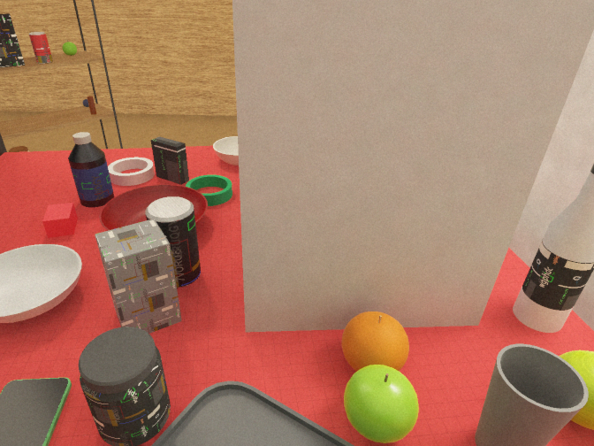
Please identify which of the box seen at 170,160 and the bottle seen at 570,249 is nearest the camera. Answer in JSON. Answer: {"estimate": "bottle"}
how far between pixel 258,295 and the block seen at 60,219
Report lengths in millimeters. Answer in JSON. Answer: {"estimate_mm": 412}
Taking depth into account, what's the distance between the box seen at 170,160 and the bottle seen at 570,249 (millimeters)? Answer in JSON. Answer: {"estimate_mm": 705}
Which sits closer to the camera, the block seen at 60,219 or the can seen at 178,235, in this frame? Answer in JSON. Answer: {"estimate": "can"}
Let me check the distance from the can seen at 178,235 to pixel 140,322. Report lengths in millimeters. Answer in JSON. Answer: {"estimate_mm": 122}
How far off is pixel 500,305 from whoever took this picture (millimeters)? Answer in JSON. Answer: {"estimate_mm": 597}
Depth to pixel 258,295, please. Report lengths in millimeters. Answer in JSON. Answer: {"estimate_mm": 498}
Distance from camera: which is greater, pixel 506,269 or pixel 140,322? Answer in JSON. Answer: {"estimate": "pixel 506,269"}
